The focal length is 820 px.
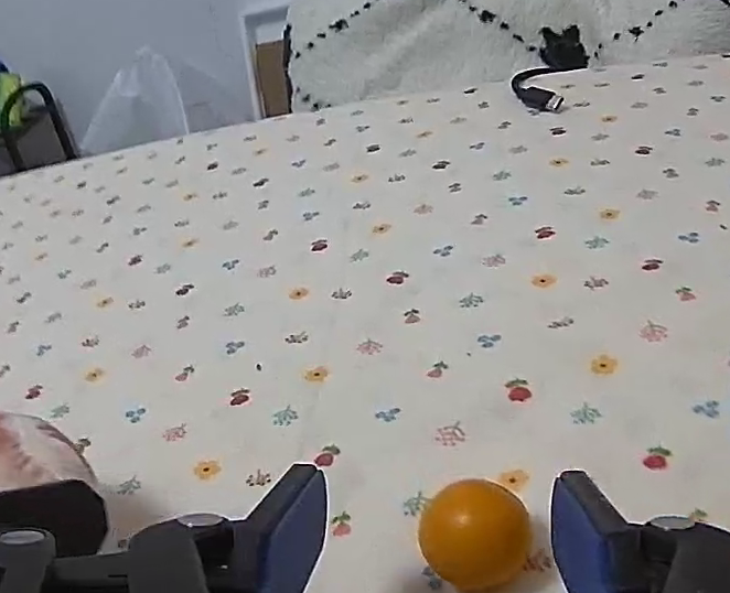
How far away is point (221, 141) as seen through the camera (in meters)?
0.458

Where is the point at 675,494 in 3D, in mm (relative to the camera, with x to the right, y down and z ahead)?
(75, 49, 188)

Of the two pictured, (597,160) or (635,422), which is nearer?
(635,422)

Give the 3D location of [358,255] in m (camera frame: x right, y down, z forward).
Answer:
(-0.002, -0.016, 0.317)

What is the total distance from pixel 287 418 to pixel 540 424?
0.077 metres

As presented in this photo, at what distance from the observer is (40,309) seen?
13.62 inches

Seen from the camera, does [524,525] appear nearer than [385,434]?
Yes

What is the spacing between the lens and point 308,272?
0.315 m

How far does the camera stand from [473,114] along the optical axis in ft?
1.331

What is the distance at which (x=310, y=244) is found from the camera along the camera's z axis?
0.333 metres

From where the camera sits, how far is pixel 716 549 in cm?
8.6

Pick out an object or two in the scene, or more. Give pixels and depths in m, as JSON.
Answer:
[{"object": "small orange fruit", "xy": [476, 534], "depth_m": 0.173}]

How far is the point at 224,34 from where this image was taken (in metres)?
1.705

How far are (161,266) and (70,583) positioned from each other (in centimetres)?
27.3

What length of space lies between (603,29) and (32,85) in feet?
4.795

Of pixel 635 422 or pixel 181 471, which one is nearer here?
pixel 635 422

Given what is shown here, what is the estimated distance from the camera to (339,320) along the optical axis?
28.5cm

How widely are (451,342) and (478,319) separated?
0.046ft
